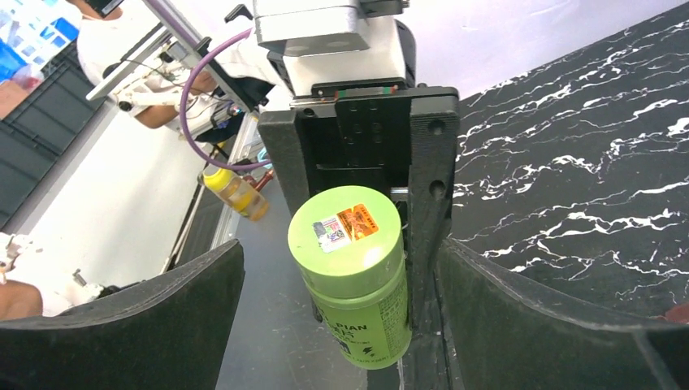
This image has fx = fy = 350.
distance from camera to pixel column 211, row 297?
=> 0.111 metres.
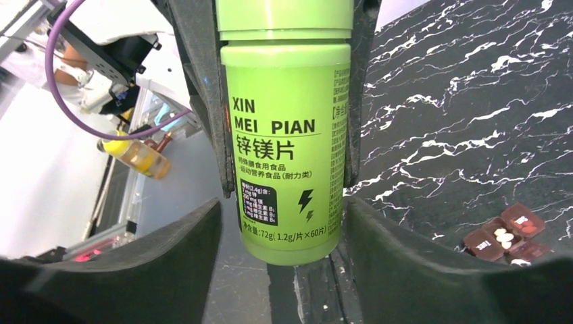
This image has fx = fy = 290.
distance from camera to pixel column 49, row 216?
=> 2.036 metres.
